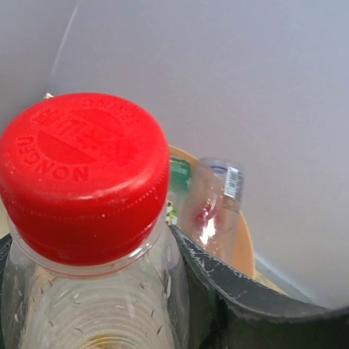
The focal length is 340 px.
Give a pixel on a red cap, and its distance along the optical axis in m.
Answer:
(81, 173), 0.074 m

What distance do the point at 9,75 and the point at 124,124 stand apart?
0.387 metres

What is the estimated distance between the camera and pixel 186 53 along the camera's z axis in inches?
17.82

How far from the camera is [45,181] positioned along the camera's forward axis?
0.235 ft

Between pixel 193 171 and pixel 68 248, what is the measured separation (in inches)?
12.11

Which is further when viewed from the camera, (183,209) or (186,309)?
(183,209)

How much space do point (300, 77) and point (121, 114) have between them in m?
0.377

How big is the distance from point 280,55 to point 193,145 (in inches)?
8.05

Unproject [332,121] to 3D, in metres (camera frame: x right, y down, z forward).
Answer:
(0.186, -0.063, 0.445)

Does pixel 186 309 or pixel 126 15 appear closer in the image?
pixel 186 309

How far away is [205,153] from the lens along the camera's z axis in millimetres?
575

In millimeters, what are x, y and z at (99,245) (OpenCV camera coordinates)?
(-18, 17, 82)

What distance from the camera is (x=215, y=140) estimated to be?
543mm

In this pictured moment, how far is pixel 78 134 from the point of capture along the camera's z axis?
0.082 metres

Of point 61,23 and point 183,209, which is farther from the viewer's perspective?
point 61,23

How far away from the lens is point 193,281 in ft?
0.305

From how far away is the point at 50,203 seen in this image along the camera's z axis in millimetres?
71

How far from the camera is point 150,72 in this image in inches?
19.63
